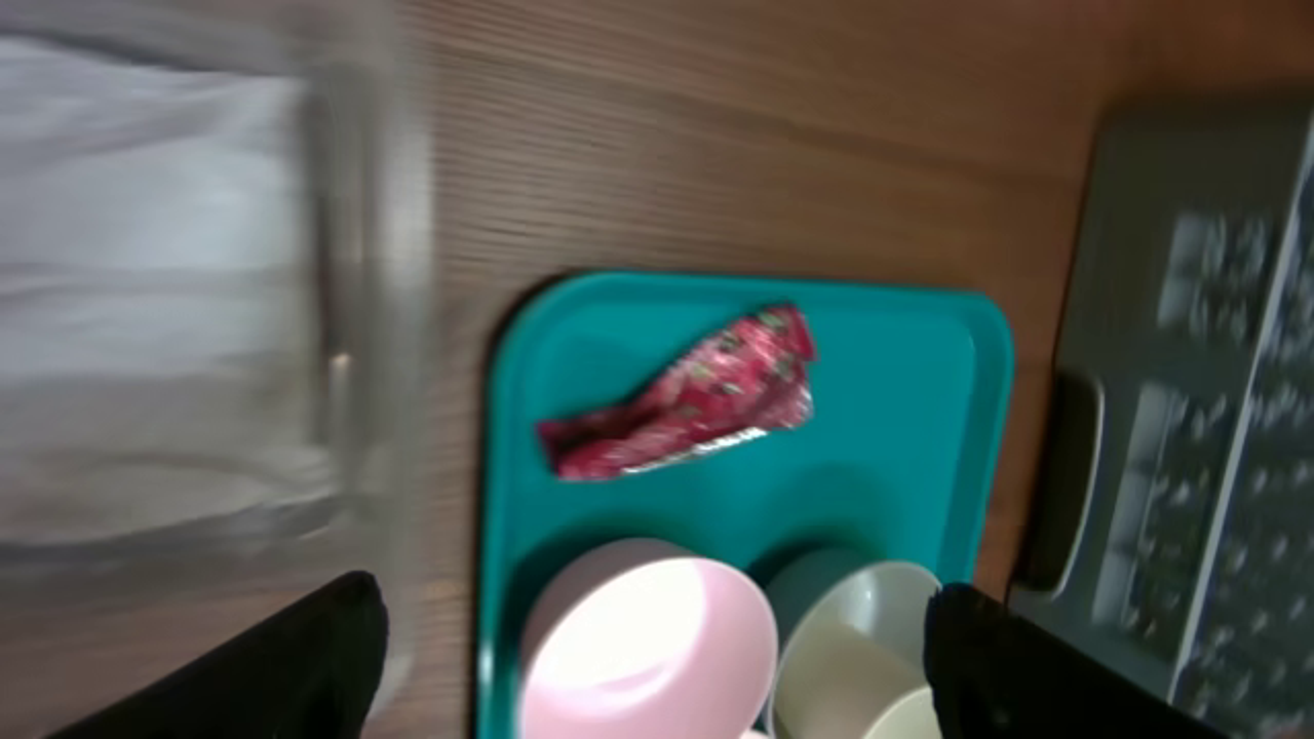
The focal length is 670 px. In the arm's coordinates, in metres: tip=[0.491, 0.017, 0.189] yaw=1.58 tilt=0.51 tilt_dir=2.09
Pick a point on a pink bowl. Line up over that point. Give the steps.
Pink bowl: at (649, 633)
Spot straight below the gripper: (442, 362)
Error right in the picture ≈ 0.088 m
Error up in the picture ≈ -0.141 m
Picture right, in the arm's axes = (cos(yaw), sin(yaw)) = (cos(1.58), sin(1.58)) = (-0.009, 1.000)
Picture up, in the arm's axes = (-sin(yaw), cos(yaw)) = (-1.000, -0.009)
Move = error right × picture right + error up × picture up = 0.088 × (-0.009, 1.000) + (-0.141) × (-1.000, -0.009) = (0.140, 0.089) m
Target = tip + move = (0.491, 0.017) + (0.140, 0.089) = (0.631, 0.106) m
Distance to move = √(0.140² + 0.089²) = 0.166 m
Lined up before the move (within 0.02 m)? 0.166 ≥ 0.02, so no
